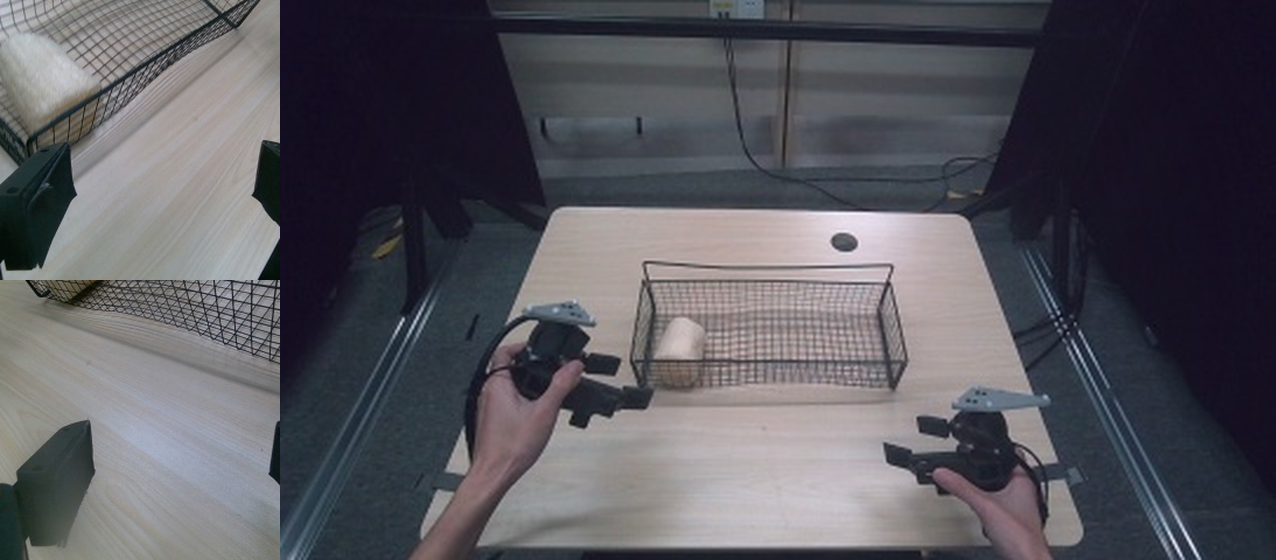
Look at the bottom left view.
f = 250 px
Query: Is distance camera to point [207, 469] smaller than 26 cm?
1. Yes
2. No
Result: 1
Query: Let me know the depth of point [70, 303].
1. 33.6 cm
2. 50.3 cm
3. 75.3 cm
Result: 1
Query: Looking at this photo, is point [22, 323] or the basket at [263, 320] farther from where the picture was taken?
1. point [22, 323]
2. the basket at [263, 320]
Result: 1
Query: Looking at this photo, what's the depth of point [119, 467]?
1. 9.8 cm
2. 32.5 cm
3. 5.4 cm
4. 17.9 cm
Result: 4
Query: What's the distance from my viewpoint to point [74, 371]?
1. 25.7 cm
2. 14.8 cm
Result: 1
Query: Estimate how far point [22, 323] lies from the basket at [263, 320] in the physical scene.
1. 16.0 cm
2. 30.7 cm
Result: 2
